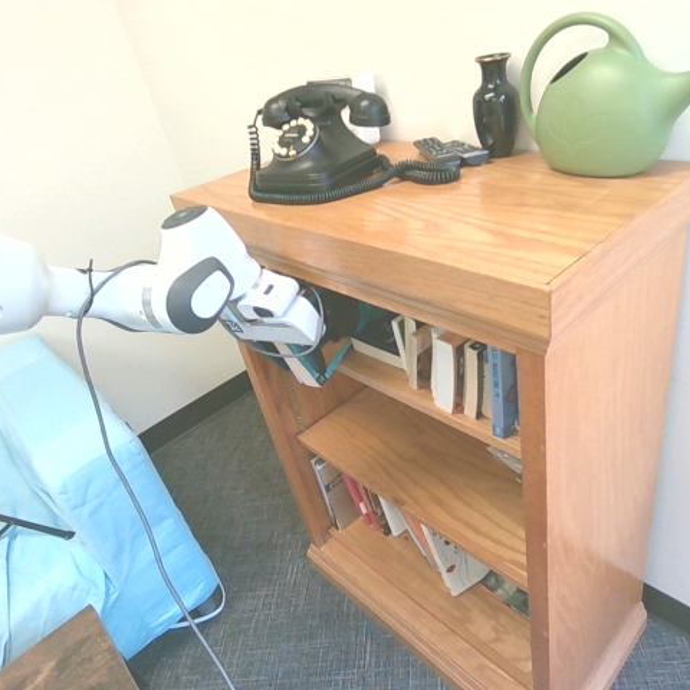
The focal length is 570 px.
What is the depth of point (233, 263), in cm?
79.1
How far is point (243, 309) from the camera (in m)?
0.830
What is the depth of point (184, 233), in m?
0.739
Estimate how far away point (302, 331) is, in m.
0.846
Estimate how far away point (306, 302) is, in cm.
85.2
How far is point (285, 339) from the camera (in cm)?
89.9
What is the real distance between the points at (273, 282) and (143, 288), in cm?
18.1
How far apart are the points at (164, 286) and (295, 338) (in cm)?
22.0
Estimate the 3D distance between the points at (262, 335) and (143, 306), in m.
0.213
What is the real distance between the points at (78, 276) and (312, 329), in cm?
31.4
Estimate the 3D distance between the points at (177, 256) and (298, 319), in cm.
18.8
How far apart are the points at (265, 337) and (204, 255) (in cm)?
20.2
